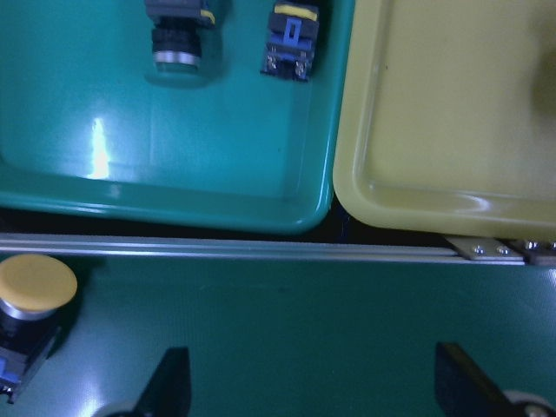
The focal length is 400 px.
(1) With the camera turning leftward, would whatever is at the centre of the current view leave the shot later or earlier than the yellow tray at pixel (446, 148)?
Solution: later
(2) To retreat from the yellow button at pixel (37, 282), should a gripper at the image's centre head left or right in the picture?
Solution: right
